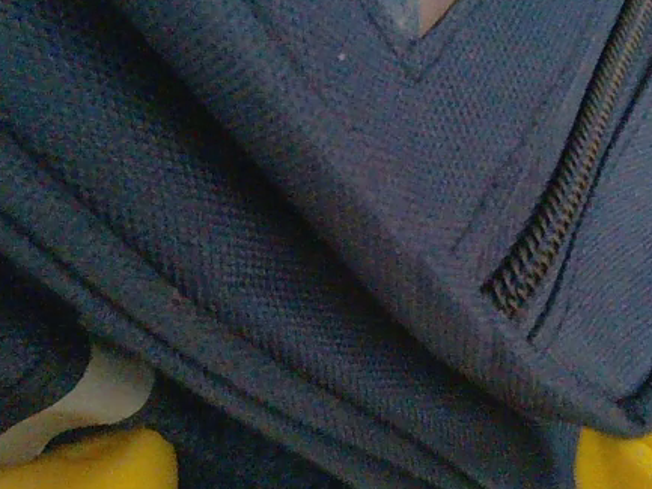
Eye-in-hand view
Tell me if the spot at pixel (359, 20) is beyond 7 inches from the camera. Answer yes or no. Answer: no
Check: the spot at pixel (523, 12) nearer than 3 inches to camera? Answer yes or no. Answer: no
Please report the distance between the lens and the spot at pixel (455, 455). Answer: The depth is 3.5 inches.
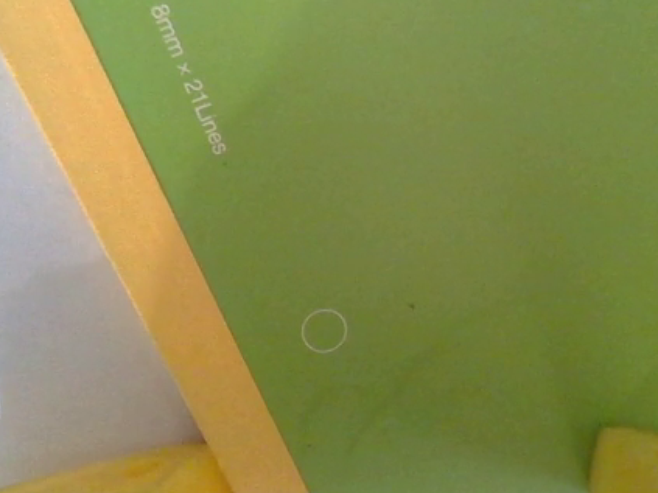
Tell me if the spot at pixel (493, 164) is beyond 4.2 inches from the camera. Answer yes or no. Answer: no
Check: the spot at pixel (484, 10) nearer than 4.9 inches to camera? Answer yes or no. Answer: yes
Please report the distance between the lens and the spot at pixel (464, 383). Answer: The depth is 3.3 inches.
